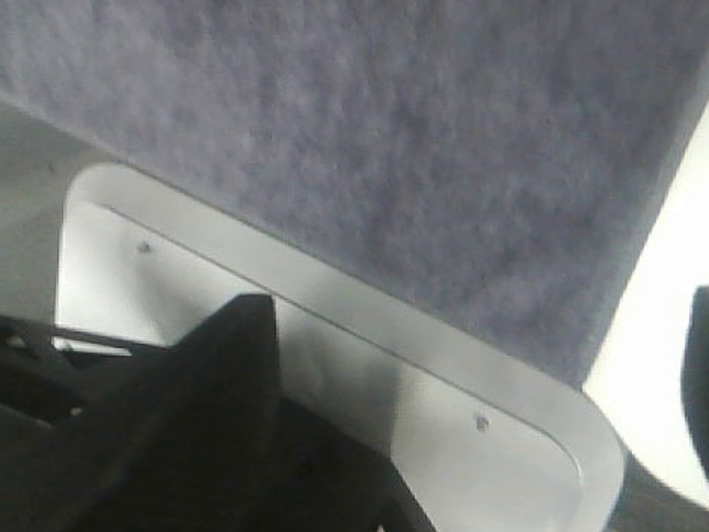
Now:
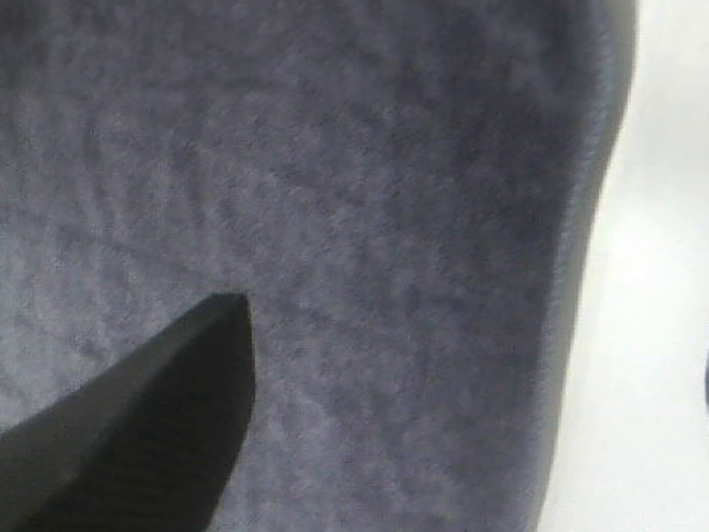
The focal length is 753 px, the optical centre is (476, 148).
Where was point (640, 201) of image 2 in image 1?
out of view
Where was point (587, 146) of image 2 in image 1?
out of view
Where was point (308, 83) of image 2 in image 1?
out of view
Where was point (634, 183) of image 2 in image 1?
out of view
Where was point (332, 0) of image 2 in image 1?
out of view
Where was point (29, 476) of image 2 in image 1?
on the gripper
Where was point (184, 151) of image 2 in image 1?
out of view
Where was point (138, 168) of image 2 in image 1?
out of view
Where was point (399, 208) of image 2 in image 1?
out of view
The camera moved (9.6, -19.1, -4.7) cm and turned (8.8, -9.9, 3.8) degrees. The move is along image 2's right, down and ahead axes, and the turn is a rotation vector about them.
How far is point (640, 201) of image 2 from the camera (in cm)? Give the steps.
In image 1: out of view, so can't triangulate
Depth ≈ 21.3 cm
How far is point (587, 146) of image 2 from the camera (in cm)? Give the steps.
In image 1: out of view, so can't triangulate
Depth ≈ 21.5 cm
